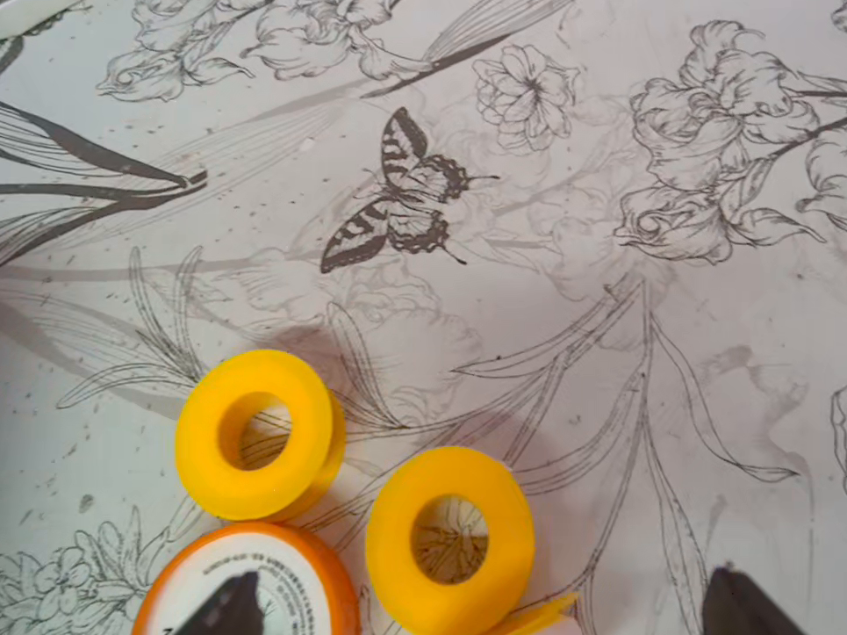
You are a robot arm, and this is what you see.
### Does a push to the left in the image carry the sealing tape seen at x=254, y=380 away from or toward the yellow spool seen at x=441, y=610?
Away from

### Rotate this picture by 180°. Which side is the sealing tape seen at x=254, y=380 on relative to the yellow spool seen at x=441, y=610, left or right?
Right

